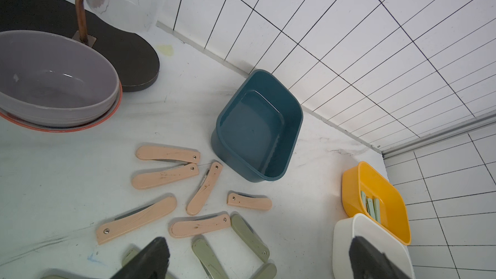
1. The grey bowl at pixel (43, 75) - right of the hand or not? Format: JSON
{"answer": false}
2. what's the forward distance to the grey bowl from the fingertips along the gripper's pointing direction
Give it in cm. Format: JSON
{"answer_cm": 18.0}
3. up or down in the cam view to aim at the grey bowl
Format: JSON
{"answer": "up"}
